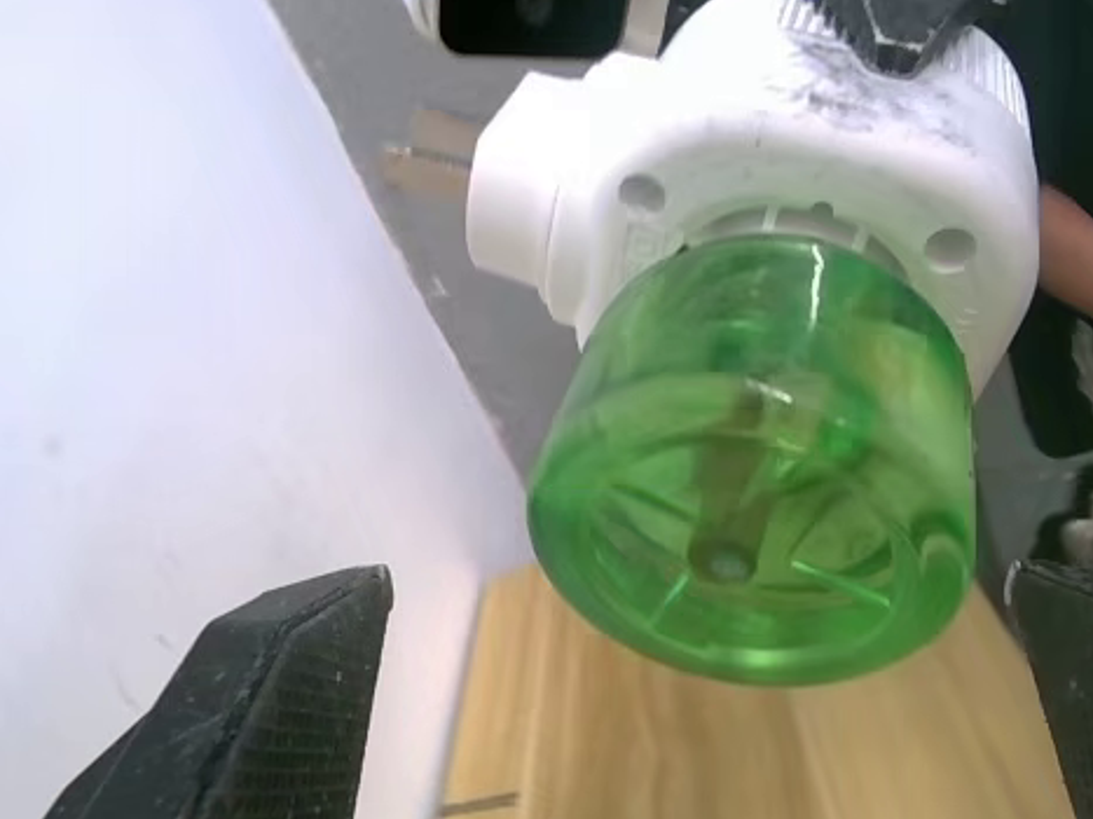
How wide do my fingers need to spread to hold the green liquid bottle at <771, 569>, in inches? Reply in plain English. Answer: The span of the green liquid bottle at <771, 569> from edge to edge is 1.8 in.
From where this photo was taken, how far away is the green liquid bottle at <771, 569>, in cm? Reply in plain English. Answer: From the viewpoint of this photo, the green liquid bottle at <771, 569> is 10.7 cm away.
